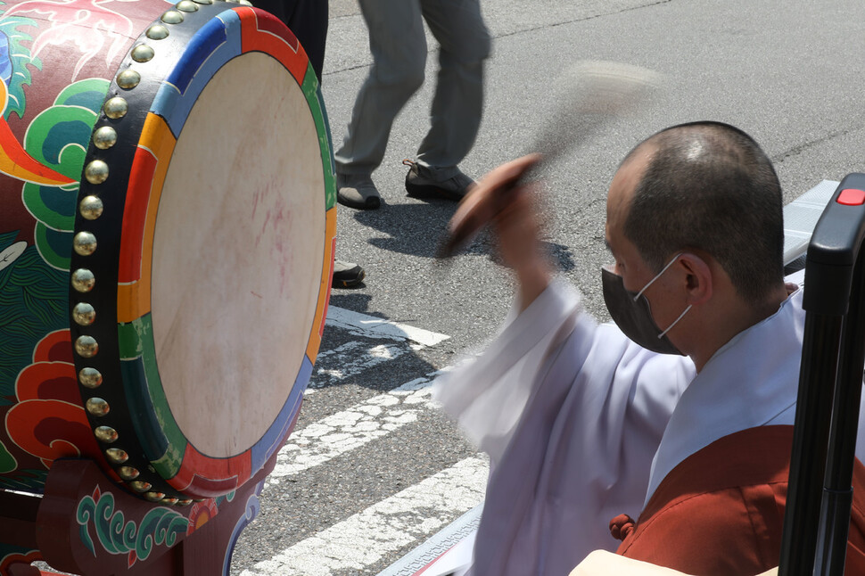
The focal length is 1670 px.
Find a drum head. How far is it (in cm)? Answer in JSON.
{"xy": [206, 250], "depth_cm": 197.4}
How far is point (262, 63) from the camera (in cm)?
204.0
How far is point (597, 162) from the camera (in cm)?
515.9
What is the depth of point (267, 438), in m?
2.17
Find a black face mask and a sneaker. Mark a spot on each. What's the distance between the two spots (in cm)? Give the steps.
Black face mask: at (637, 313), depth ~ 193.4 cm
Sneaker: at (435, 186), depth ~ 463.0 cm
Difference across the image ~ 38.6 cm
Depth difference = 463.0 - 193.4 = 269.6 cm
Total distance = sqrt(difference across the image**2 + depth difference**2) = sqrt(38.6**2 + 269.6**2) = 272.3 cm
